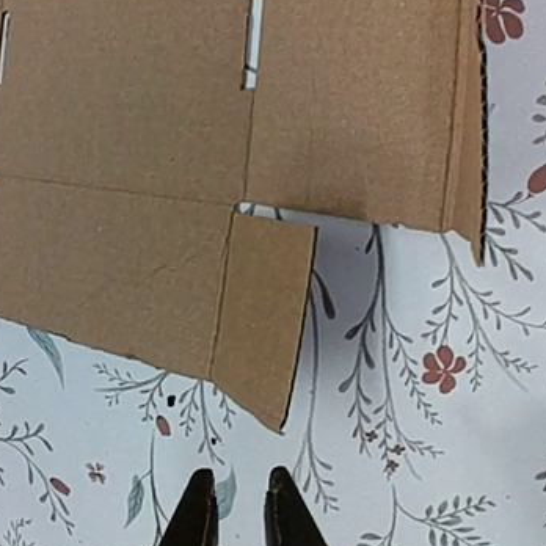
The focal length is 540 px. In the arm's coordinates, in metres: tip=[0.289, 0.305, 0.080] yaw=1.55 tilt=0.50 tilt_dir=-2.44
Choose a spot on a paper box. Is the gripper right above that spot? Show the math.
Paper box: at (63, 58)
Spot straight below the gripper: (291, 404)
Offset right in the picture ≈ -0.088 m
Offset up in the picture ≈ 0.104 m
Picture right, in the arm's axes = (cos(yaw), sin(yaw)) = (cos(1.55), sin(1.55)) = (0.021, 1.000)
Picture up, in the arm's axes = (-sin(yaw), cos(yaw)) = (-1.000, 0.021)
Move = offset right × picture right + offset up × picture up = -0.088 × (0.021, 1.000) + 0.104 × (-1.000, 0.021) = (-0.106, -0.086) m
New position = tip + move = (0.289, 0.305) + (-0.106, -0.086) = (0.183, 0.219) m
Length of the move = √((-0.106)² + (-0.086)²) = 0.136 m
Lined up (within 0.02 m)? 0.136 ≥ 0.02, so no
